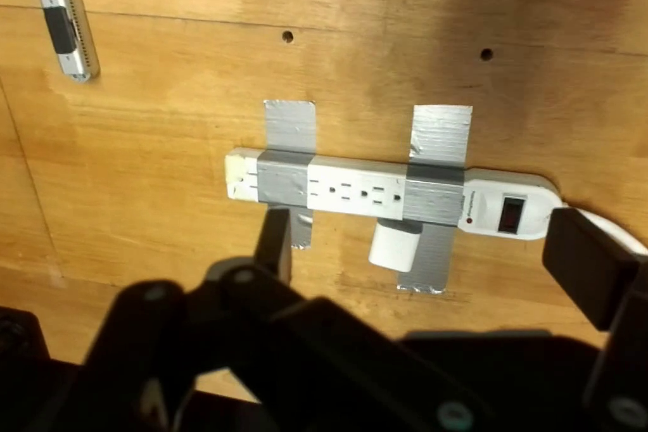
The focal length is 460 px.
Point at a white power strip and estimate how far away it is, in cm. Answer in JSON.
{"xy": [353, 187], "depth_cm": 40.1}
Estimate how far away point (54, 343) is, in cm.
63.9
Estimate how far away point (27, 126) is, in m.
0.484
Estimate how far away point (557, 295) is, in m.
0.434
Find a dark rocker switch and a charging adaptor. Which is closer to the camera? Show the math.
Dark rocker switch: at (512, 214), depth: about 37.4 cm
Charging adaptor: at (393, 244), depth: about 41.9 cm
Comparison: 37.4 < 41.9
Closer: dark rocker switch
